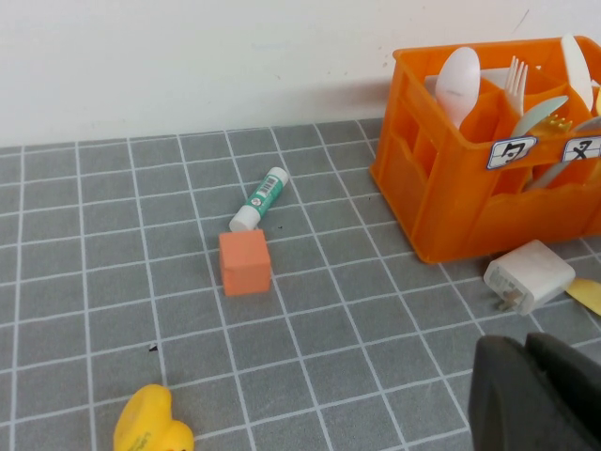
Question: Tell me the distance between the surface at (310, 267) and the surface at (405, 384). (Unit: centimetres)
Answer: 12.8cm

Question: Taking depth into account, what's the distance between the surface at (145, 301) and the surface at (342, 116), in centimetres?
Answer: 32.5cm

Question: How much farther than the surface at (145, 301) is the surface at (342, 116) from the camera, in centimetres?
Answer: 20.2cm

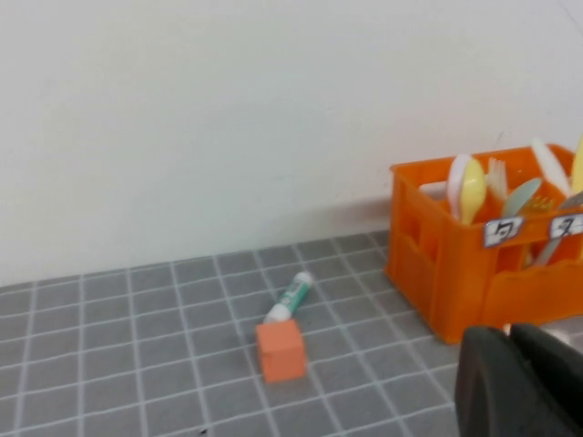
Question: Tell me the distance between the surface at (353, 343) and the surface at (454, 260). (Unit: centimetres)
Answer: 12.4cm

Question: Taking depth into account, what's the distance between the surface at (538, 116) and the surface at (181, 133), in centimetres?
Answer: 44.6cm

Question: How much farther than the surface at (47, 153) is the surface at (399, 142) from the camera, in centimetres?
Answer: 9.5cm

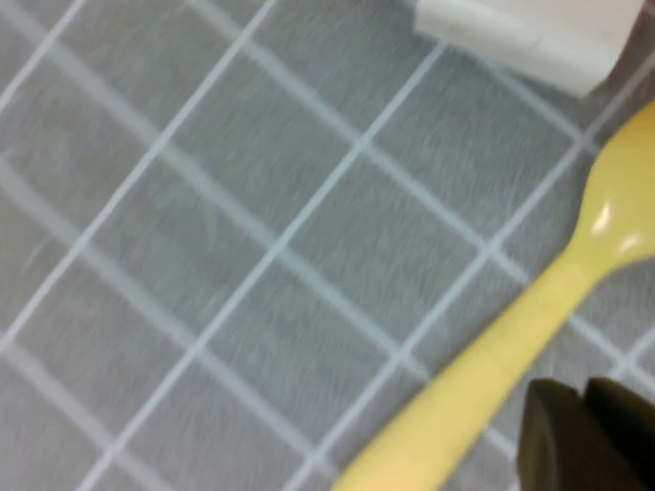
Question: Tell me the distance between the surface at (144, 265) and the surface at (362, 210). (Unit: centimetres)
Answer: 7.1cm

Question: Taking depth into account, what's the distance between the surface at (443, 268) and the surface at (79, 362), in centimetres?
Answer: 11.7cm

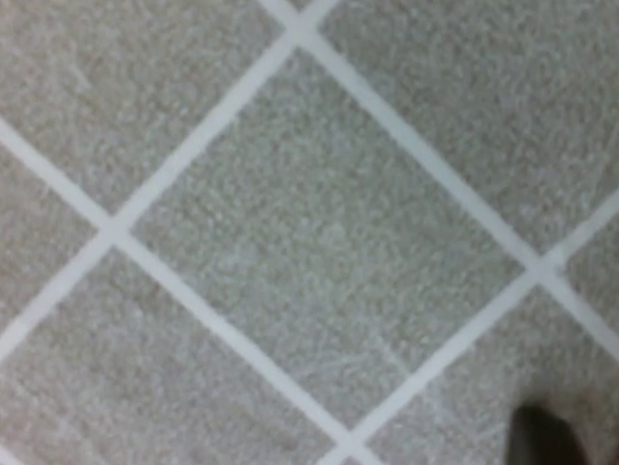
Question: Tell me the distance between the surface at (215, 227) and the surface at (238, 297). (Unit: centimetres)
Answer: 1.1cm

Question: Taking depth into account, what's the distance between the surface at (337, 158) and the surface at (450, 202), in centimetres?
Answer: 1.8cm

